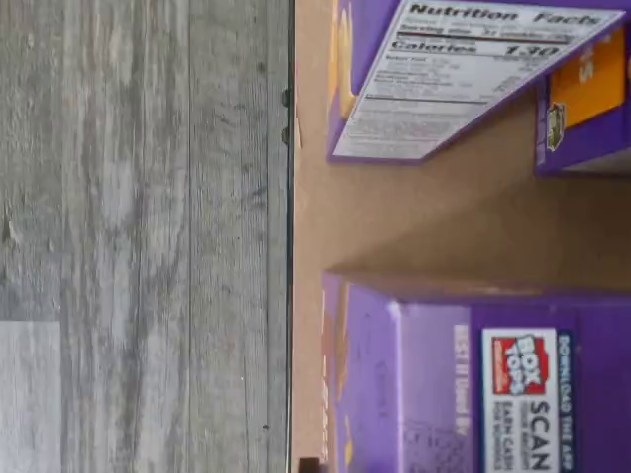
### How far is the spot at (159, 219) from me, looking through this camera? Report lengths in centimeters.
about 36.7 centimeters

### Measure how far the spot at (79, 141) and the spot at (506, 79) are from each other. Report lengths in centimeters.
about 28.5 centimeters

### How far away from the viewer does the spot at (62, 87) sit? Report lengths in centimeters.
about 36.6 centimeters

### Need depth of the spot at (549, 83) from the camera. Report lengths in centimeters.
about 28.6 centimeters

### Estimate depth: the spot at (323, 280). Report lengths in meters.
about 0.291 meters

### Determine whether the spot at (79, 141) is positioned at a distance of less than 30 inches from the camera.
yes

